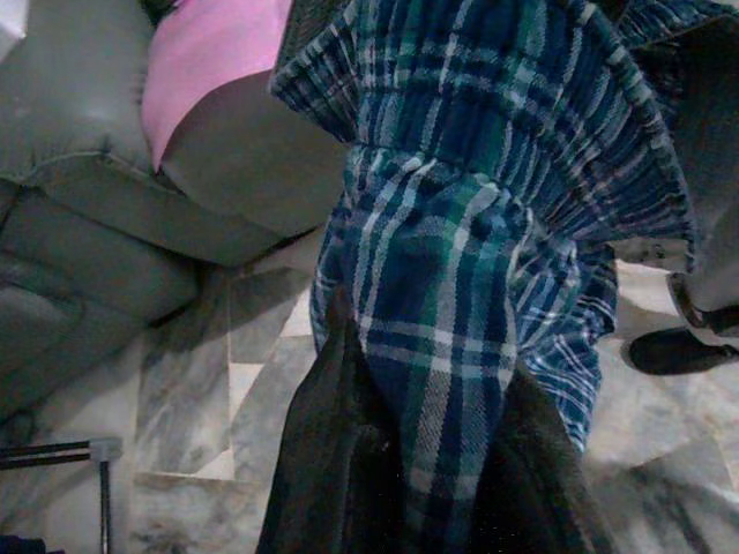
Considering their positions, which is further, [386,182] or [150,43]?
[150,43]

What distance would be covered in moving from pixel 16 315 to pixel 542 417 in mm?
1062

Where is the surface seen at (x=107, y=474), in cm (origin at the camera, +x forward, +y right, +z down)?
(101.8, -58.1, 43.2)

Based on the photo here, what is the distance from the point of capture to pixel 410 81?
7.3 cm

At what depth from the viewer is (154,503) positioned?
986mm

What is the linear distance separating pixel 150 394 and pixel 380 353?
3.922 ft

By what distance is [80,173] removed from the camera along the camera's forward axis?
2.369 feet

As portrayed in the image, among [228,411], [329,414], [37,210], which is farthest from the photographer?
[228,411]

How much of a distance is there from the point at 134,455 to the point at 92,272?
43.9 centimetres

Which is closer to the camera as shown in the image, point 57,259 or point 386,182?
point 386,182

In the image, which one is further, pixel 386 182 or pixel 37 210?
pixel 37 210

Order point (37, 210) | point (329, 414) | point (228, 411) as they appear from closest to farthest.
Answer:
point (329, 414), point (37, 210), point (228, 411)

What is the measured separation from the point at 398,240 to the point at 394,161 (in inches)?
0.60

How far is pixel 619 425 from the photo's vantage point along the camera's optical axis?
66.9 cm

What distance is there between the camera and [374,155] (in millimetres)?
77

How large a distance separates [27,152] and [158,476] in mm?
697

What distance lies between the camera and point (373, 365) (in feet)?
0.210

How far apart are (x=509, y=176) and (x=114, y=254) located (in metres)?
0.979

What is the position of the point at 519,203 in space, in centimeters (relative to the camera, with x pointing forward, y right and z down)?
(7.2, 2.3, -1.2)

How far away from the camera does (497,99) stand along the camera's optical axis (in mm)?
69

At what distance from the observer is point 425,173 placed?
7.0 centimetres

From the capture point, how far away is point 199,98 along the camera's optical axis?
0.659m

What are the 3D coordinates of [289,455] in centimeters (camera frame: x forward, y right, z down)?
(6.5, -1.2, 2.5)
